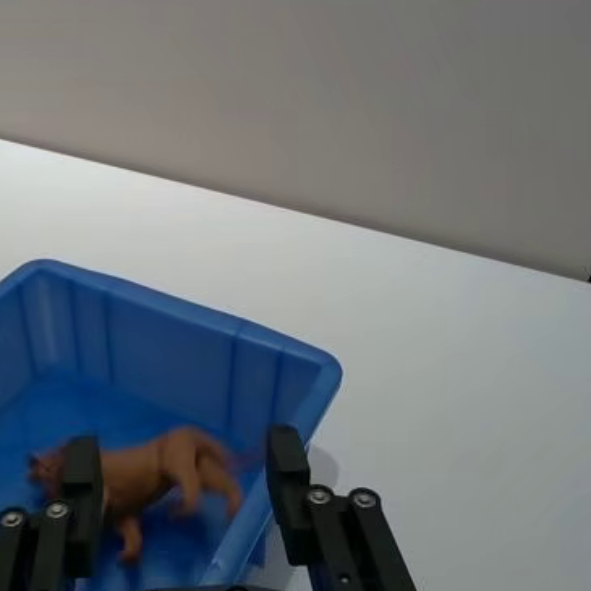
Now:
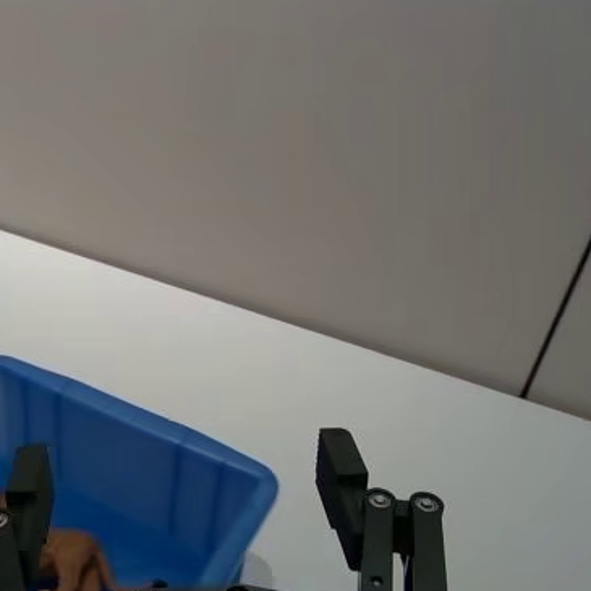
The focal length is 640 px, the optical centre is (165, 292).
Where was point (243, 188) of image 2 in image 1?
[283, 78]
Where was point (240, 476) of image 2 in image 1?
[301, 363]
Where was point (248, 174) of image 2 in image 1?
[287, 61]
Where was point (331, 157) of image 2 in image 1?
[377, 35]
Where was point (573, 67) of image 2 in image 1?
out of view
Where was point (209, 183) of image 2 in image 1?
[246, 76]
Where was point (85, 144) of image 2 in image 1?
[111, 46]
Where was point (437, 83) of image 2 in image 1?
out of view
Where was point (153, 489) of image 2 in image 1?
[208, 384]
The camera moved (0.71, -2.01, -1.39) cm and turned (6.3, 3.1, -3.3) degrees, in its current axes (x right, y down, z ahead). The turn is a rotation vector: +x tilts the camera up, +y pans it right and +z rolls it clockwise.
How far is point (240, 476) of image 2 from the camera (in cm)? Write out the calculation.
Match in image 1: (301, 363)
Lens distortion: small
Corrected for the turn = (301, 363) rotated by (-6.3, -3.1, 3.3) degrees = (261, 441)
Parallax in y = 441 - 476 = -35 px
Pixels from centre = 441 - 292 = 149 px
Depth = (focal length * move down - pixels from centre * move ahead) / parallax = (640 * (-2.01) - 149 * (-1.39)) / (-35) = (-1286.4 - (-207.11)) / (-35) = -1079.29 / (-35) = 30.8 cm
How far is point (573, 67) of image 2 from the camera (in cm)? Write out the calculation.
Match in image 1: out of view, so can't triangulate
Depth by eye ≈ 39.1 cm
